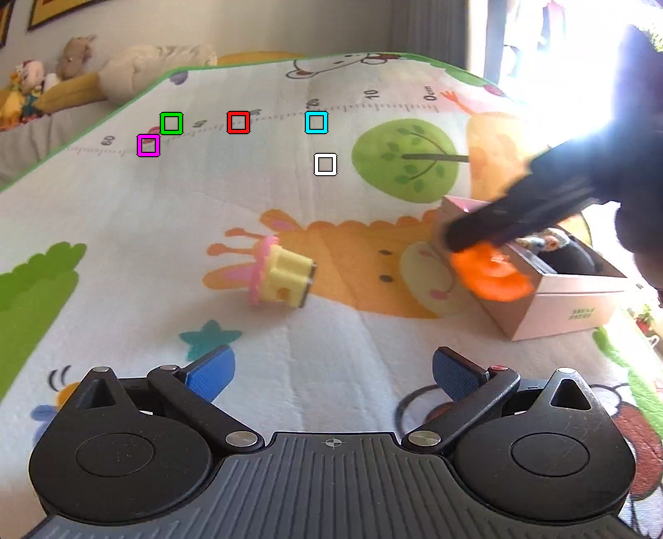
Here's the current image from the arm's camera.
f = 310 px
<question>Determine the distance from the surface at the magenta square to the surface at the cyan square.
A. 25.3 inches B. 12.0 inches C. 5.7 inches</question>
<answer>B</answer>
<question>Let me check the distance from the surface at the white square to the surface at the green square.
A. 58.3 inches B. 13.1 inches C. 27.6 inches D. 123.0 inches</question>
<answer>B</answer>
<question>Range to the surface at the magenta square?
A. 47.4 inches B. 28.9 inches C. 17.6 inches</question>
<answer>C</answer>
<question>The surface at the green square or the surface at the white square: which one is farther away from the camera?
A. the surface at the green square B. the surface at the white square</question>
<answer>A</answer>
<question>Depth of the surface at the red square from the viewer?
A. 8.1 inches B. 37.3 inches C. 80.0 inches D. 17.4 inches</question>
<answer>D</answer>
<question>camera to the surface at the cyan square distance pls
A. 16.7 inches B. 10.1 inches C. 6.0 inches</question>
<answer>A</answer>
